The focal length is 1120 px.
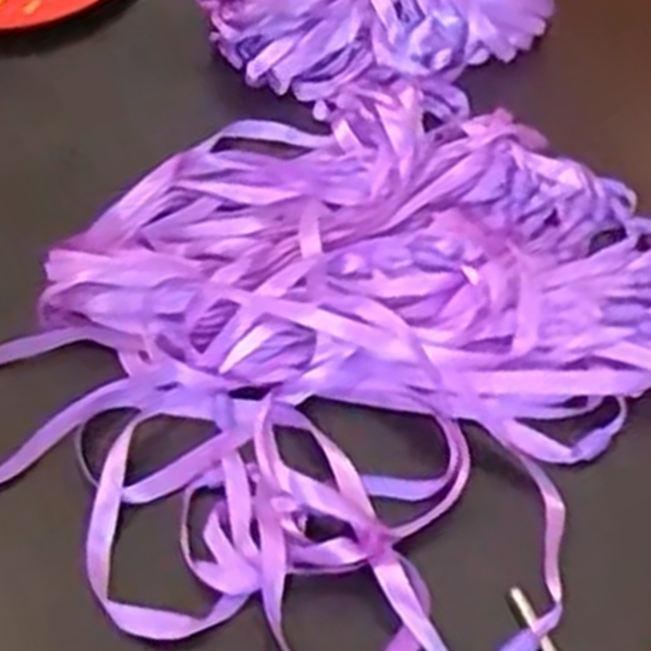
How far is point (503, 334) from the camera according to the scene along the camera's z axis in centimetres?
51.1

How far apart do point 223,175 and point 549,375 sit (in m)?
0.197

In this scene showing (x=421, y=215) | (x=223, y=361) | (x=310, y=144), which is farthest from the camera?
(x=310, y=144)

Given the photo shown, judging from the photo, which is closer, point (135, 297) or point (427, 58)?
point (135, 297)

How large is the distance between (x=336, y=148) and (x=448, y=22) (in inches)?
4.45

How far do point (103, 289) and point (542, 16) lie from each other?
0.309 meters

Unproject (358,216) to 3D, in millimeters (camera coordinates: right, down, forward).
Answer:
(17, -55, 560)

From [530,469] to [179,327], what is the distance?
0.531 feet

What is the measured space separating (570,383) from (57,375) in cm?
23.8

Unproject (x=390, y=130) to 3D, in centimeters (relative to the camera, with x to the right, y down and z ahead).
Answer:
(3.3, -10.0, 57.0)

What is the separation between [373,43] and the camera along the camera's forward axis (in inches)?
24.17

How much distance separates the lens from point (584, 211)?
21.97 inches

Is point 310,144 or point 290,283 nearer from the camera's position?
point 290,283

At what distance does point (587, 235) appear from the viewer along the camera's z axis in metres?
0.551

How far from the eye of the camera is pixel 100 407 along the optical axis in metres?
0.495

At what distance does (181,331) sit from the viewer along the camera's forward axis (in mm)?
506

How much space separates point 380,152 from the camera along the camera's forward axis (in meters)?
0.571

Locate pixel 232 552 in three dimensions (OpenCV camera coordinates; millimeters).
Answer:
(-37, 88, 450)

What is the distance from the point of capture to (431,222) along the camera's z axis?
0.544 metres

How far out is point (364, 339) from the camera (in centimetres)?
49.4

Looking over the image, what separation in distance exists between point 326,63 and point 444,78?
0.221 ft

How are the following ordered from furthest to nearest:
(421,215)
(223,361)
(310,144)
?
(310,144) > (421,215) > (223,361)
